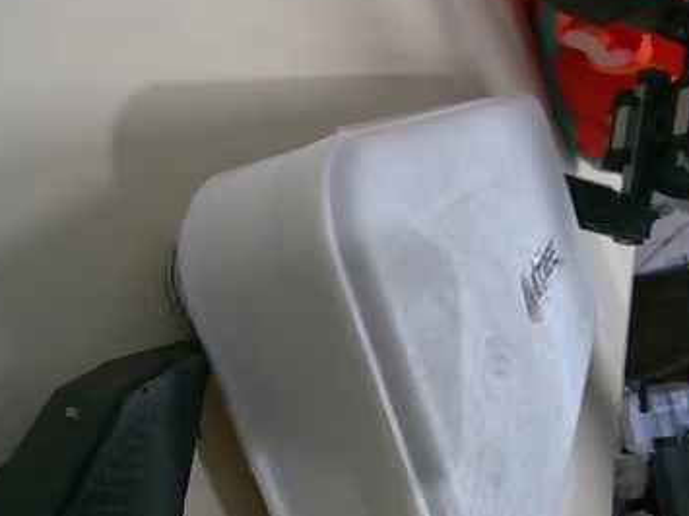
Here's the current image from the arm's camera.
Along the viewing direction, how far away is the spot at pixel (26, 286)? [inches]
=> 4 inches
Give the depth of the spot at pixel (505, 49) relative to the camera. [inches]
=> 13 inches
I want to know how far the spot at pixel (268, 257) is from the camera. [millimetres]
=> 92 millimetres
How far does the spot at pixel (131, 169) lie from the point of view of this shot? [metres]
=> 0.11 metres
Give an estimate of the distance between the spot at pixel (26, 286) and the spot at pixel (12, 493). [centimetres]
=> 3 centimetres
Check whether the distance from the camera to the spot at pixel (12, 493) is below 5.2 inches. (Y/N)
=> Y
